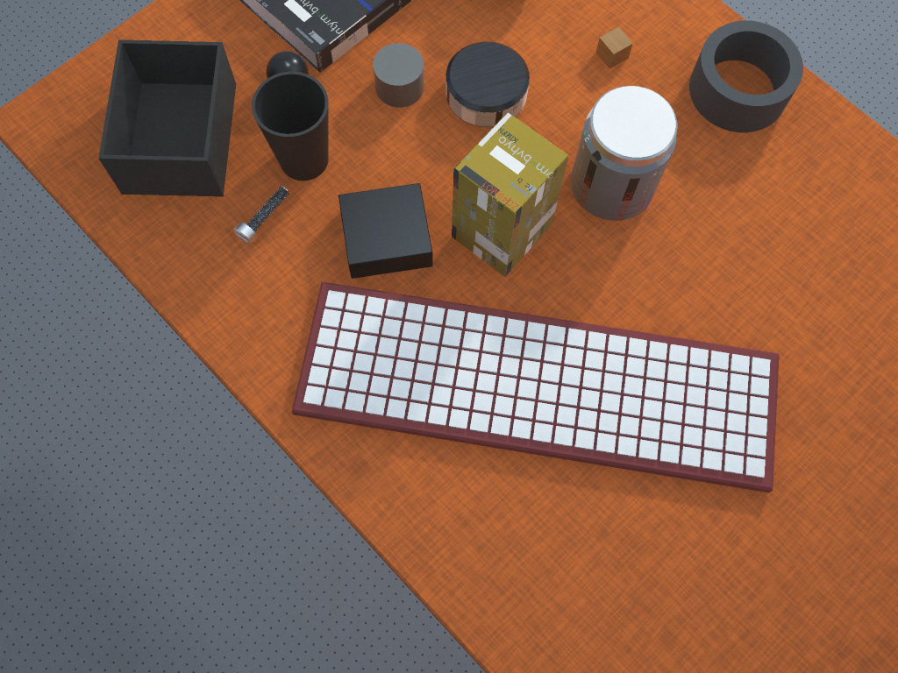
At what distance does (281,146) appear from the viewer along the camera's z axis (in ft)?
2.88

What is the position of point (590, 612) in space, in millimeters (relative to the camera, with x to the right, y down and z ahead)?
(121, 237, 810)

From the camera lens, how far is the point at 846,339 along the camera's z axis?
89.9 cm

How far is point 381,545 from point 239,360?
8.60 inches

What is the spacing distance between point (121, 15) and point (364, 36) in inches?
47.03

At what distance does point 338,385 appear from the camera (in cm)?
86.0

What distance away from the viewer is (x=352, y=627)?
1566 mm

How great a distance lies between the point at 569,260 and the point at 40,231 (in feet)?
4.15

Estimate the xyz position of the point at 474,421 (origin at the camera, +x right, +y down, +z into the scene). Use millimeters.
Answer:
(23, 77, 850)

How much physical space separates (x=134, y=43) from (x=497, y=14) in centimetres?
37.8

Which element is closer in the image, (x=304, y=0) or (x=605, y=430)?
(x=605, y=430)

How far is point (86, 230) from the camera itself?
36.62 inches

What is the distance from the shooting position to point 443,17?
3.352 ft

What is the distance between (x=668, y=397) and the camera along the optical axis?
86.0 centimetres

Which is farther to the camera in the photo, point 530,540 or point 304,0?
point 304,0

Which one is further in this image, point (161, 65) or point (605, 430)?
point (161, 65)

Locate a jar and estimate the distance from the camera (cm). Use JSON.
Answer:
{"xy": [623, 152], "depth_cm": 83.3}

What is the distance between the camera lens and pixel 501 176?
0.81 m

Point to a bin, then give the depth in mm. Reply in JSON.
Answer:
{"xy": [168, 118], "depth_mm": 971}
